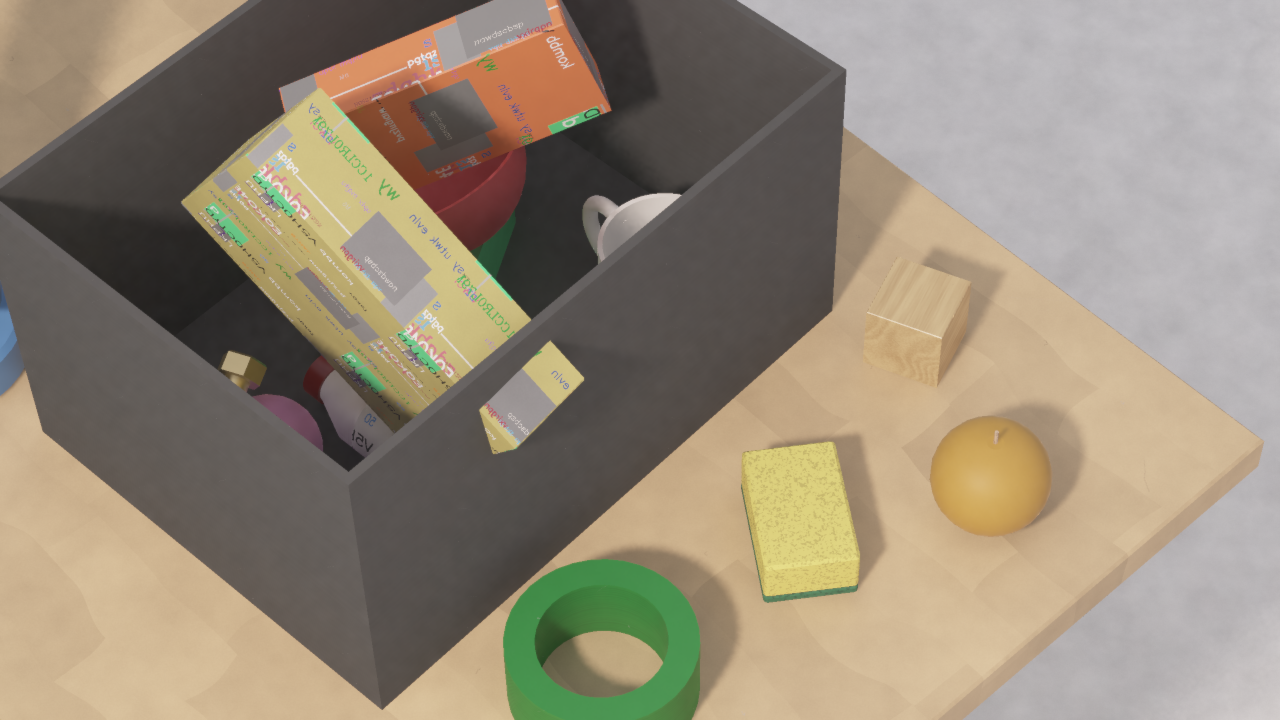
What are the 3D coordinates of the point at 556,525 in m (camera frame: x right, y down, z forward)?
(-0.049, 0.098, 1.774)

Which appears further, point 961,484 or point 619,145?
point 619,145

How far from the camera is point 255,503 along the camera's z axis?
5.484ft

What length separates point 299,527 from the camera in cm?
164.6

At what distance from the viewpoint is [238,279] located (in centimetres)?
192.2

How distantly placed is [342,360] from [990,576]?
40.3 cm

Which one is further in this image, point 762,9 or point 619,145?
point 762,9

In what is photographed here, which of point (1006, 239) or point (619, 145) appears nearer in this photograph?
point (619, 145)

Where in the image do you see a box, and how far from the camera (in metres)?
(466, 88), 1.752 metres

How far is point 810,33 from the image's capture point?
3.232m

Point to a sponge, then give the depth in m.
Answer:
(799, 522), 1.765 m

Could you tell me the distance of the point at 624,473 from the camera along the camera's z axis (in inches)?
71.13

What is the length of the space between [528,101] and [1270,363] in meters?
1.362

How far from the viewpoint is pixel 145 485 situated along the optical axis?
178.4 centimetres

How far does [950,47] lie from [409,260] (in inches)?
66.37

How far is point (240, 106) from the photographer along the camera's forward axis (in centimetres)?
182.1

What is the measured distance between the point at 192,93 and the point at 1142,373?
2.000ft

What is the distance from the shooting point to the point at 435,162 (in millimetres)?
1802

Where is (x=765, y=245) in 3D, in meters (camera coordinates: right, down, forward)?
(0.074, -0.068, 1.784)
